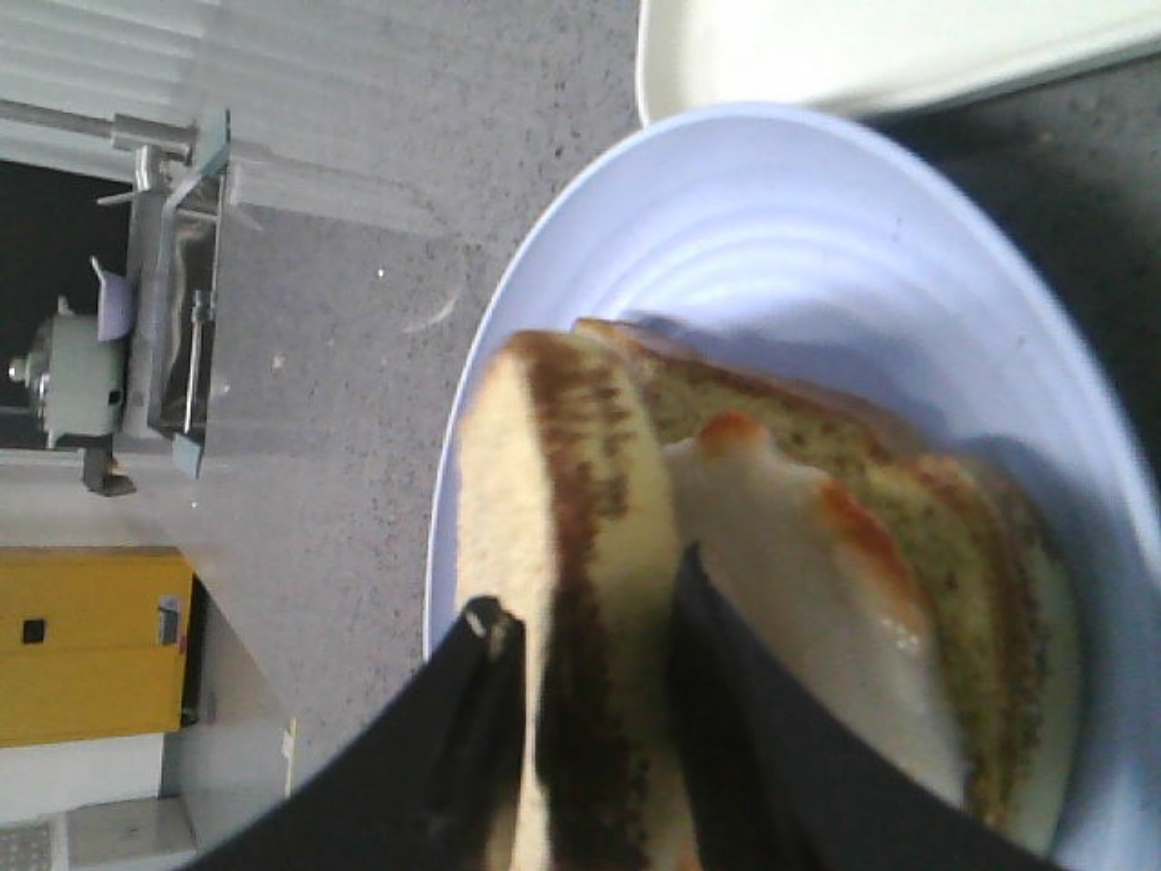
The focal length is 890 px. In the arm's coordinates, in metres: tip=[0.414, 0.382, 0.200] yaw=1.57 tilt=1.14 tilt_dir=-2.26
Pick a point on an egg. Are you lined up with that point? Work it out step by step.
Egg: pixel (799, 563)
Spot straight below the gripper: (803, 655)
Offset right in the picture ≈ -0.001 m
Offset up in the picture ≈ 0.014 m
Picture right, in the arm's axes = (cos(yaw), sin(yaw)) = (cos(1.57), sin(1.57)) = (0.001, 1.000)
Picture up, in the arm's axes = (-sin(yaw), cos(yaw)) = (-1.000, 0.001)
Move = offset right × picture right + offset up × picture up = -0.001 × (0.001, 1.000) + 0.014 × (-1.000, 0.001) = (-0.014, -0.001) m
New position = tip + move = (0.414, 0.382) + (-0.014, -0.001) = (0.400, 0.381) m
Length of the move = √((-0.014)² + (-0.001)²) = 0.014 m
Lined up (within 0.02 m)? 0.014 < 0.02, so yes
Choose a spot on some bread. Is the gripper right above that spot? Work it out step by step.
Bread: pixel (545, 472)
Spot straight below the gripper: (803, 655)
Offset right in the picture ≈ 0.002 m
Offset up in the picture ≈ 0.024 m
Picture right, in the arm's axes = (cos(yaw), sin(yaw)) = (cos(1.57), sin(1.57)) = (0.001, 1.000)
Picture up, in the arm's axes = (-sin(yaw), cos(yaw)) = (-1.000, 0.001)
Move = offset right × picture right + offset up × picture up = 0.002 × (0.001, 1.000) + 0.024 × (-1.000, 0.001) = (-0.024, 0.002) m
New position = tip + move = (0.414, 0.382) + (-0.024, 0.002) = (0.390, 0.384) m
Length of the move = √((-0.024)² + 0.002²) = 0.024 m
Lined up (within 0.02 m)? 0.024 ≥ 0.02, so no
